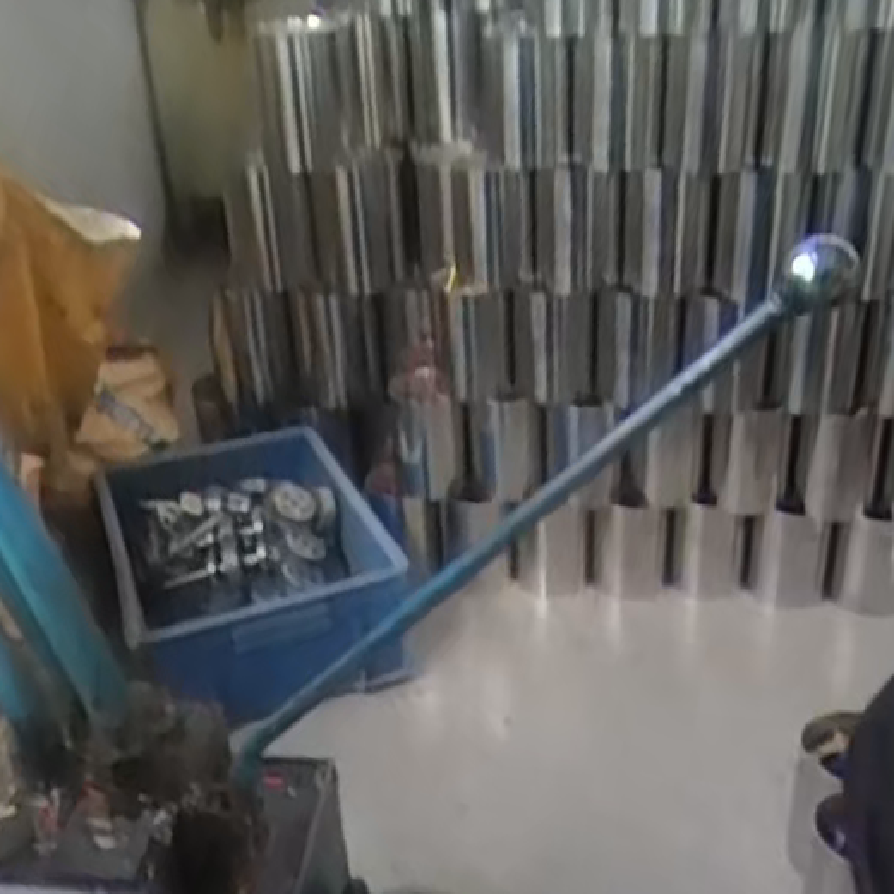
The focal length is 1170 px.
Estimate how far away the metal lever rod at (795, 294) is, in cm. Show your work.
Opposite edges: (237, 773), (852, 242)
Actual span ~ 37.7 cm
Span in pixels = sqrt((852 - 237)**2 + (773 - 242)**2) = 813 px
Distance = focal length * actual span / span in pixels = 1170 * 37.7 / 813 = 54.3 cm
